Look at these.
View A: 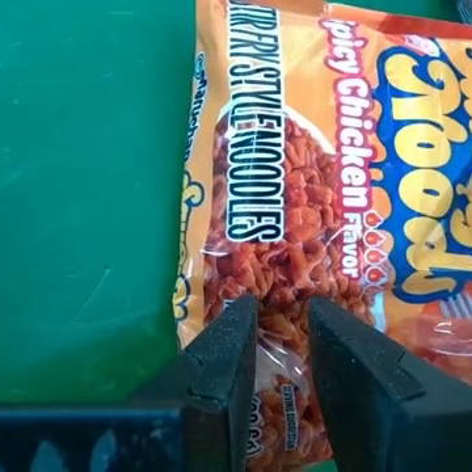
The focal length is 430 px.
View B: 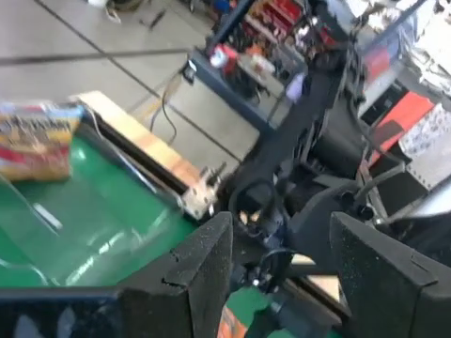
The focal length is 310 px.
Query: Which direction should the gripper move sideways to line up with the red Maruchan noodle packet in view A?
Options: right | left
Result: right
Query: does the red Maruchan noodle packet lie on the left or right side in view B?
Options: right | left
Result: left
